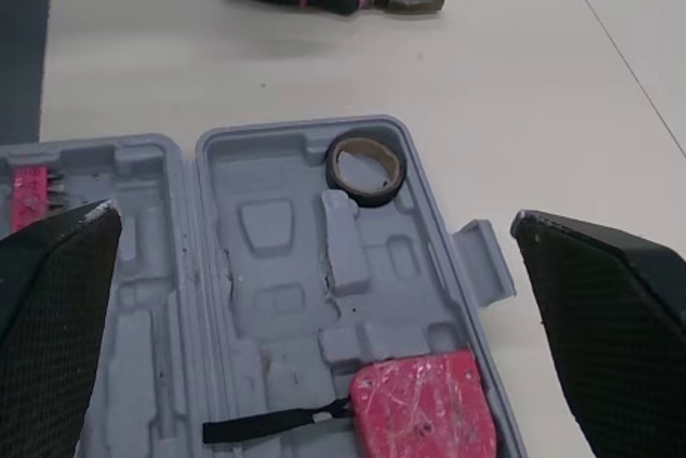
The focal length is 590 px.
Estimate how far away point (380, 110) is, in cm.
36.0
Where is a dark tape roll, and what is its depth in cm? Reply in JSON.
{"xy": [354, 143], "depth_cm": 32.5}
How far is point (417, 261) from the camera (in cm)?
29.4
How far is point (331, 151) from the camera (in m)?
0.319
